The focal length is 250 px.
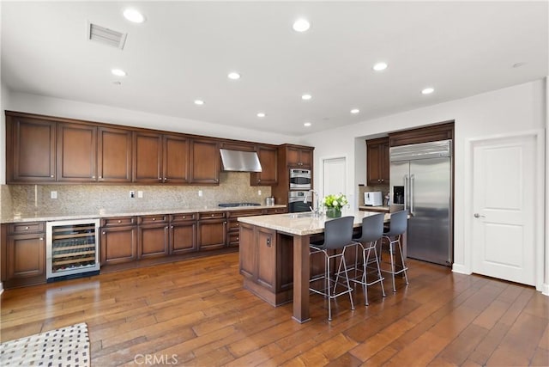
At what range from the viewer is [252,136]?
6.32 meters

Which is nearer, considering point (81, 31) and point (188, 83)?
point (81, 31)

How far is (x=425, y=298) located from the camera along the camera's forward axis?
3.02 meters

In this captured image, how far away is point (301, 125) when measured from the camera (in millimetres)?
5762

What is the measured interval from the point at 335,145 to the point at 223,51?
161 inches

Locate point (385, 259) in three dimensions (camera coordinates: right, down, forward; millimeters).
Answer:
(2072, 1424, 4668)

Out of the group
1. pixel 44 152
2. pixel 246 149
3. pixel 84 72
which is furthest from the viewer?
pixel 246 149

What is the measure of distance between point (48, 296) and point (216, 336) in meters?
2.38

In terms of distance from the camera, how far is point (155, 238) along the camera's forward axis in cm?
431

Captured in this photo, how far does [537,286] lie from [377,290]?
2.09m

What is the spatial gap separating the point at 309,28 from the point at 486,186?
3.61m

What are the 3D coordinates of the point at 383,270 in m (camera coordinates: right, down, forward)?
(1.68, 1.33, 3.84)

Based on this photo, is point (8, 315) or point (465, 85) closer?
point (8, 315)

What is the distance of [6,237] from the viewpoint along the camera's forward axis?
3.22 meters

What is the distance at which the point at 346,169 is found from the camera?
5926mm

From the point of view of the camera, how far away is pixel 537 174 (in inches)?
130

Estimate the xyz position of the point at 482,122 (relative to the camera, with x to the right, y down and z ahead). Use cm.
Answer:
(313, -92, 376)

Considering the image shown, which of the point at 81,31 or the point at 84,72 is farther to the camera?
the point at 84,72

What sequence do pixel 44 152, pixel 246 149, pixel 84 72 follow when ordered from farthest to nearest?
pixel 246 149 → pixel 44 152 → pixel 84 72

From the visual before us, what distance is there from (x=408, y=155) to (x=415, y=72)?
6.82 feet

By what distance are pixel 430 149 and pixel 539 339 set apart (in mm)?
3008

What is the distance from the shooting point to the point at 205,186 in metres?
5.51

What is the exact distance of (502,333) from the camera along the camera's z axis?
2.30m
